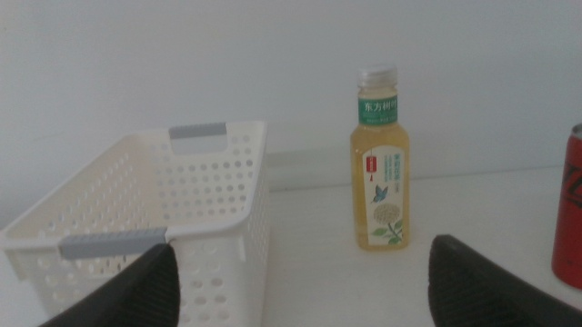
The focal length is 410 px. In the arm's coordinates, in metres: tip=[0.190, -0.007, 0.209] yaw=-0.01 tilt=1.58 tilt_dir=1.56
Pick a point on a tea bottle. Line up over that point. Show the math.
Tea bottle: at (379, 163)
Spot straight below the gripper: below the image
Offset right in the image ~ 0.080 m
Offset up in the image ~ 0.282 m
Image right, in the arm's axes = (cos(yaw), sin(yaw)) = (cos(-0.01), sin(-0.01)) = (1.000, -0.010)
Image up, in the arm's axes = (-sin(yaw), cos(yaw)) = (0.010, 1.000)
Move = offset right * image right + offset up * image up = 0.080 * (1.000, -0.010) + 0.282 * (0.010, 1.000) = (0.083, 0.281) m
Target = tip + move = (0.190, -0.007) + (0.083, 0.281) = (0.273, 0.274) m
Length of the move = sqrt(0.083**2 + 0.281**2) = 0.293 m
Lined up to begin with (within 0.02 m)? 0.293 >= 0.02, so no
